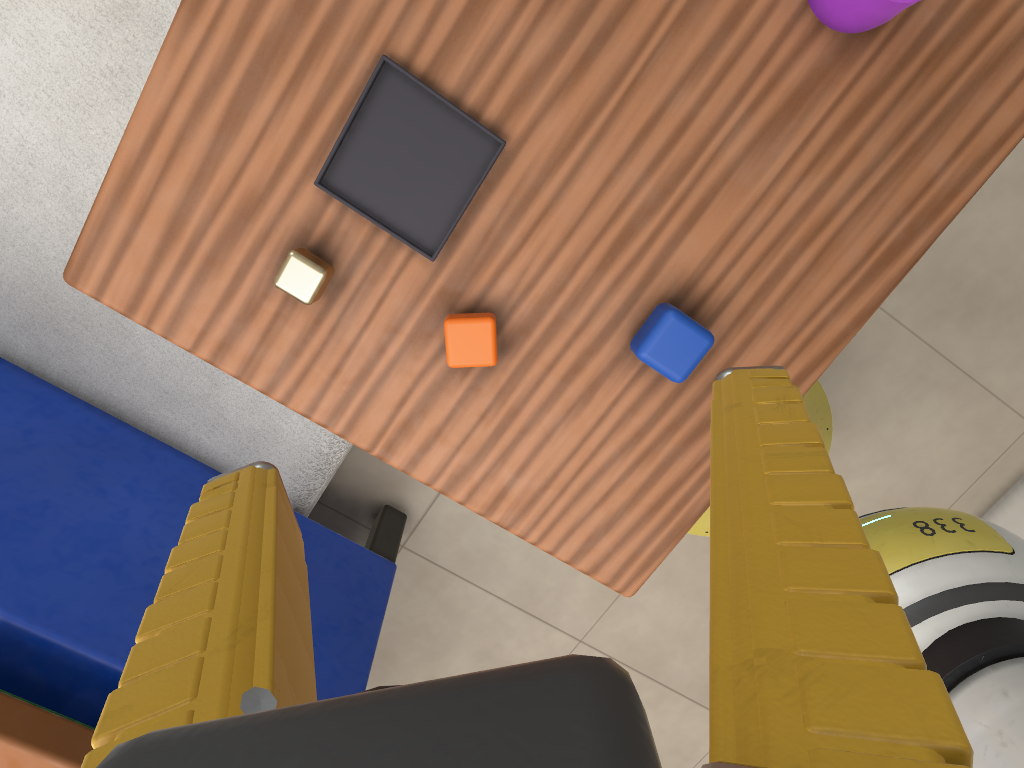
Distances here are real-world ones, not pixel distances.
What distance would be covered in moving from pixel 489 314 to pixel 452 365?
61 millimetres

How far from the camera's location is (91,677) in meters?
0.80

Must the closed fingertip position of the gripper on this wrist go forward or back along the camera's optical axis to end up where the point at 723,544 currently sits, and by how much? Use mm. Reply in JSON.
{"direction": "back", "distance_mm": 76}

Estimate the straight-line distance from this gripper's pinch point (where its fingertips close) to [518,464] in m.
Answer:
0.47

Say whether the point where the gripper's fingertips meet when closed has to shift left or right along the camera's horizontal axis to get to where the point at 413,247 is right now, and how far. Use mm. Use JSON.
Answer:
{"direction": "left", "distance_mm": 90}

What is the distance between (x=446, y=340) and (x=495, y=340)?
47 millimetres

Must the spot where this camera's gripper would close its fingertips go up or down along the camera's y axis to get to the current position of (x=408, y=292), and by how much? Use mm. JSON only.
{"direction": "up", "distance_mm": 112}

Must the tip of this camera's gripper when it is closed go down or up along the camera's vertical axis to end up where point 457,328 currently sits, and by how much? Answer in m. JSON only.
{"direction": "up", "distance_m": 0.075}

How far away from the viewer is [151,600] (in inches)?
35.77

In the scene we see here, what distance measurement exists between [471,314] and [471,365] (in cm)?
5.0

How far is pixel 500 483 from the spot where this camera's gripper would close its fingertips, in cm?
48.3

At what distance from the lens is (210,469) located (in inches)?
48.81

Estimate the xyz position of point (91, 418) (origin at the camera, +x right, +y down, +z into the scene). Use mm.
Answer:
(-839, 69, 1162)

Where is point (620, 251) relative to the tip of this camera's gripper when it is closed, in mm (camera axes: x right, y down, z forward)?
(109, -151, 400)

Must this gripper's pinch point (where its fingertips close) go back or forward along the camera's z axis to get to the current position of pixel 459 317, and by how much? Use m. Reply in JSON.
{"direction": "forward", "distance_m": 0.391}

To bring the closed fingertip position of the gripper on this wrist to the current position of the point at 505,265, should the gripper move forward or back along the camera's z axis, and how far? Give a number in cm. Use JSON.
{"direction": "forward", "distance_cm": 40.1}

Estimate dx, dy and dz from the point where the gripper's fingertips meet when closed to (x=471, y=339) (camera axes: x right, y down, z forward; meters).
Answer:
(-0.036, -0.064, 0.392)

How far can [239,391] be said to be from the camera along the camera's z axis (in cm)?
120.4

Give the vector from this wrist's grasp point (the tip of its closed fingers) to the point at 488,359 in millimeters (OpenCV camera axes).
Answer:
(-20, -45, 399)

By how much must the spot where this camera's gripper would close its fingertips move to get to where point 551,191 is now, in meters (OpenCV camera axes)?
(0.040, -0.203, 0.381)
